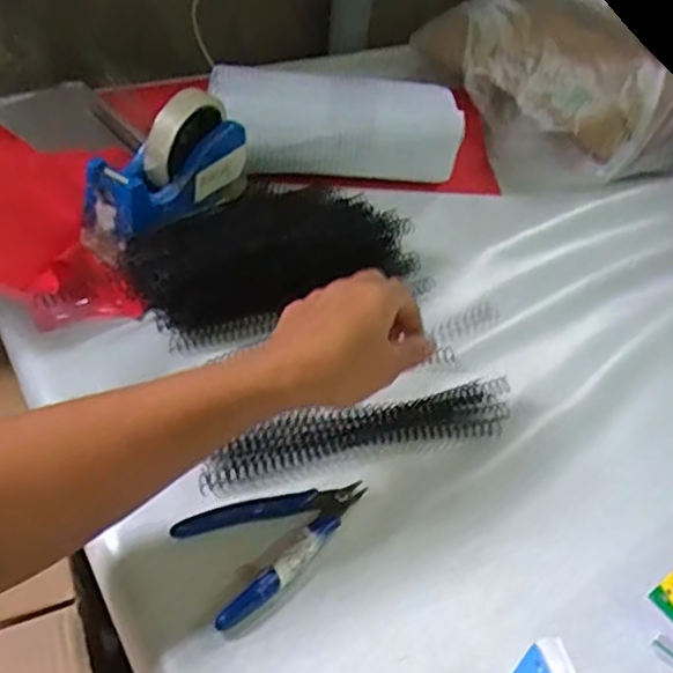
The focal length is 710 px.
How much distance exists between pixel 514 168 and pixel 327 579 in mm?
543

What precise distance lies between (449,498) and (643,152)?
503mm

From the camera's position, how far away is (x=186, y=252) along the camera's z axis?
51.9 centimetres

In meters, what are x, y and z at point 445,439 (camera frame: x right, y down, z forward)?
(0.076, 0.072, 0.495)

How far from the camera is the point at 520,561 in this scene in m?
0.434

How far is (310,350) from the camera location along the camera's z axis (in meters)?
0.386

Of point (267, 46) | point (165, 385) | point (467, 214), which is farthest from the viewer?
point (267, 46)

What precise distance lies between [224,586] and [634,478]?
29.2cm

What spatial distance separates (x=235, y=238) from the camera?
0.532 m

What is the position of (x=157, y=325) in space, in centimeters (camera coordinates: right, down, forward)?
(-13.7, -0.8, 54.1)

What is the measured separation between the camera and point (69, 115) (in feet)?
2.787

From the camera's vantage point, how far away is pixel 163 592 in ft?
1.293

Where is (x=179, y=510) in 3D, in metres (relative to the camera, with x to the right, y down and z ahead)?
(-0.096, 0.107, 0.434)

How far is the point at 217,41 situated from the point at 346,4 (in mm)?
203

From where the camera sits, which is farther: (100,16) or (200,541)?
(100,16)

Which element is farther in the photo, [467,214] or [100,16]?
[100,16]

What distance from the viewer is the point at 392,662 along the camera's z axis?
1.244ft

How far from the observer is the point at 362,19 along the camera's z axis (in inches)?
42.11

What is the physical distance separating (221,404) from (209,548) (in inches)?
4.24

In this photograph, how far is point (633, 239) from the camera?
71.4cm

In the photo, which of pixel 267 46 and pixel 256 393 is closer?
pixel 256 393

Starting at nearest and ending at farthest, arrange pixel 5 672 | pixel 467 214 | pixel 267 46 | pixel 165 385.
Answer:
pixel 165 385
pixel 5 672
pixel 467 214
pixel 267 46

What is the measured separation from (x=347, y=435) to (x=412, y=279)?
186 millimetres
